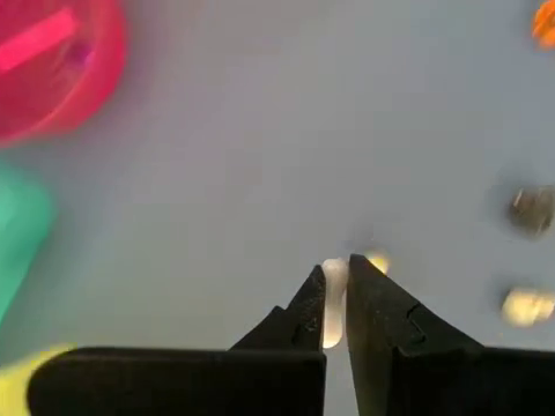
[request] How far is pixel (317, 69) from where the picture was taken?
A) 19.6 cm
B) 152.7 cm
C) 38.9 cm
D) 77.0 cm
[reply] A) 19.6 cm
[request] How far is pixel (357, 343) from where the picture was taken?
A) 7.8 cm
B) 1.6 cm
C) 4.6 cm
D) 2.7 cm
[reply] A) 7.8 cm
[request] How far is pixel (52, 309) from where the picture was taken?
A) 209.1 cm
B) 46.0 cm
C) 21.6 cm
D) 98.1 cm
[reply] C) 21.6 cm
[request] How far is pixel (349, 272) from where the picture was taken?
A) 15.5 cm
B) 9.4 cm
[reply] B) 9.4 cm
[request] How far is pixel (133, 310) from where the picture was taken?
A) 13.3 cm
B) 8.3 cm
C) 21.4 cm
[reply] C) 21.4 cm
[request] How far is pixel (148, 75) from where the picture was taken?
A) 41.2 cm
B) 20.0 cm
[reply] B) 20.0 cm
